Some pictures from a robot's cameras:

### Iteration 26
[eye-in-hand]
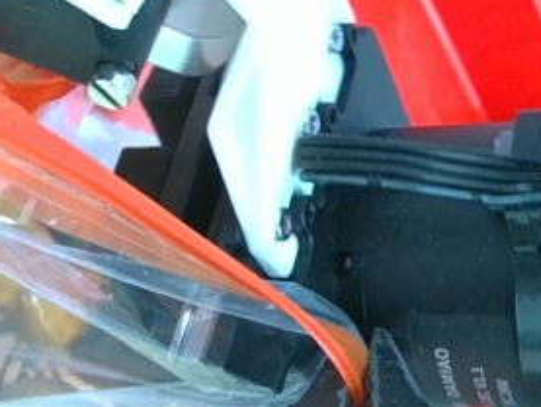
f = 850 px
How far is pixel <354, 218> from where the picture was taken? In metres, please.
0.154 m
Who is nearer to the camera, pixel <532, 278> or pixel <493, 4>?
pixel <532, 278>
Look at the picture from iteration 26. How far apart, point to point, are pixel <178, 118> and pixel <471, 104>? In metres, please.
0.440 m

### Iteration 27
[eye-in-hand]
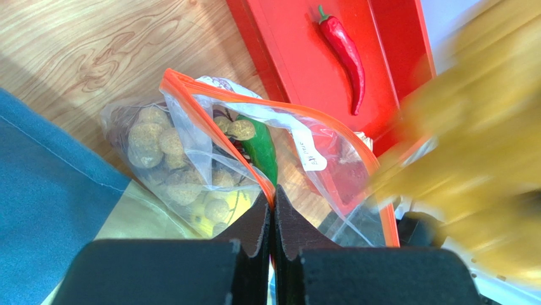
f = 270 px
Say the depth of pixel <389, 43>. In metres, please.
0.479 m
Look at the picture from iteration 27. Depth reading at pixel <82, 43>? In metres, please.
0.276 m
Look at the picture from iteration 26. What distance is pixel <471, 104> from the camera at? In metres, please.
0.574 m

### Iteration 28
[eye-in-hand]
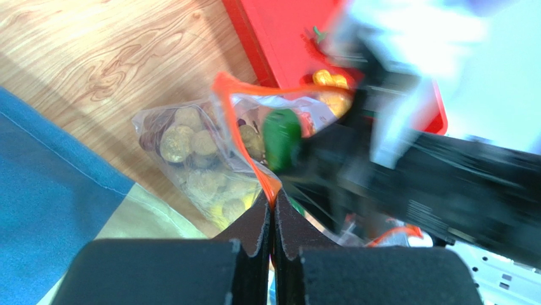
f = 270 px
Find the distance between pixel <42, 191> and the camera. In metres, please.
0.188 m
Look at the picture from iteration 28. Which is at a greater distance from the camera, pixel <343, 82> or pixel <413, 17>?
pixel <343, 82>
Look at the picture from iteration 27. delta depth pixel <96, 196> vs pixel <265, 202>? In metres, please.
0.103 m
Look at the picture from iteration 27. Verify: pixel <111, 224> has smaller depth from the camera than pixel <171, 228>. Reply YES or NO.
YES
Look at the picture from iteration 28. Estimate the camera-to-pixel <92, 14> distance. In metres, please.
0.292 m
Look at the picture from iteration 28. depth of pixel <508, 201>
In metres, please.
0.124 m
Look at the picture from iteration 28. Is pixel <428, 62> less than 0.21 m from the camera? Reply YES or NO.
YES
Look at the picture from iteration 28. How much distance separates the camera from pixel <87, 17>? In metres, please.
0.290 m
